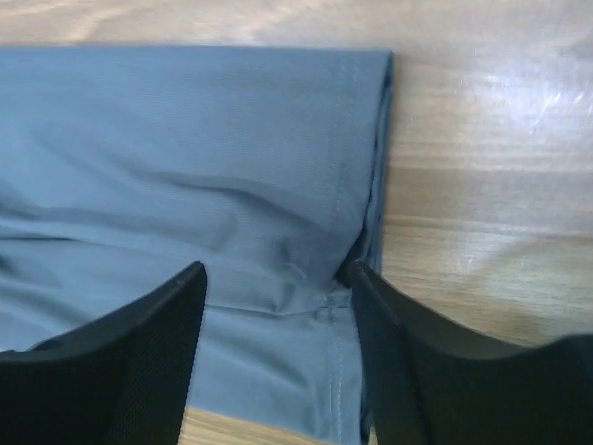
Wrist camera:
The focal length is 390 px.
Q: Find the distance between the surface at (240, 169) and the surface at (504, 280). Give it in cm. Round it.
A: My estimate is 14 cm.
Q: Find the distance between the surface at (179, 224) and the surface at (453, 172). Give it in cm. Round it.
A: My estimate is 15 cm.
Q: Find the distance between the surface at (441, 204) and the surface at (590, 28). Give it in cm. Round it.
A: My estimate is 9 cm.
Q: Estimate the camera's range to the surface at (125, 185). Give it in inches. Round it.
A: Estimated at 9 in.
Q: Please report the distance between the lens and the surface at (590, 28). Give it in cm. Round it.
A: About 15 cm.
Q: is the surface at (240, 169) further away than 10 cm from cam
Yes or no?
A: Yes.
